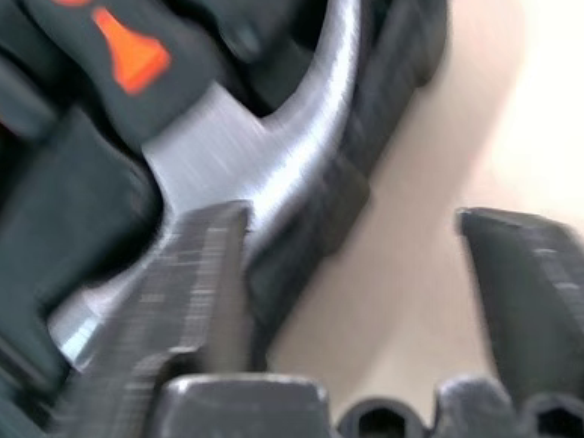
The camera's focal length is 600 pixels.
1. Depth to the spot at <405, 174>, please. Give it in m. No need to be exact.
0.14 m.
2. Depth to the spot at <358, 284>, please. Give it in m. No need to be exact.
0.13 m.
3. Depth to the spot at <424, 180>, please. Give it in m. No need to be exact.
0.13 m.
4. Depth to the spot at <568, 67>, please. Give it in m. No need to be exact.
0.13 m.
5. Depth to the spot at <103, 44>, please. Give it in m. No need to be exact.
0.15 m.
